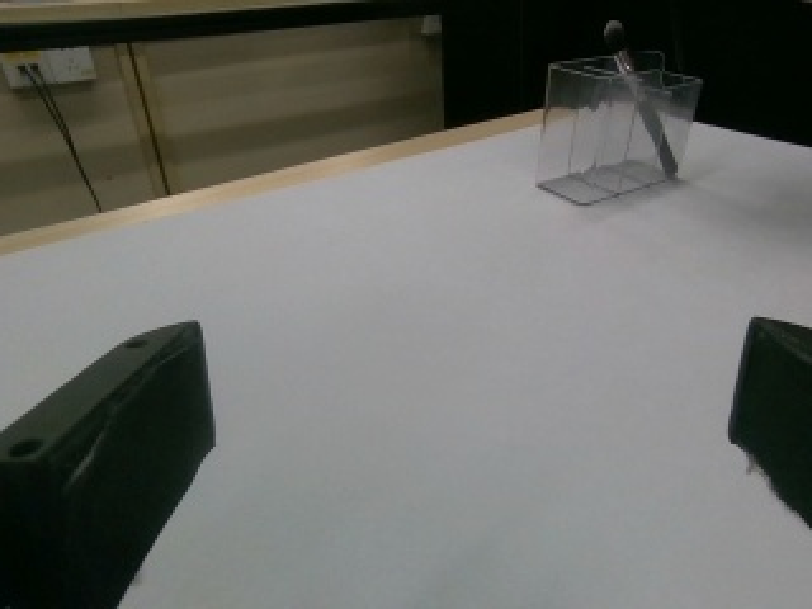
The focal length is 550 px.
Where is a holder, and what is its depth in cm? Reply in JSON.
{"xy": [617, 128], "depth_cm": 42.1}
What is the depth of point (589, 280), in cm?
35.2
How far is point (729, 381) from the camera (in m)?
0.270
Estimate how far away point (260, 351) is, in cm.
29.1
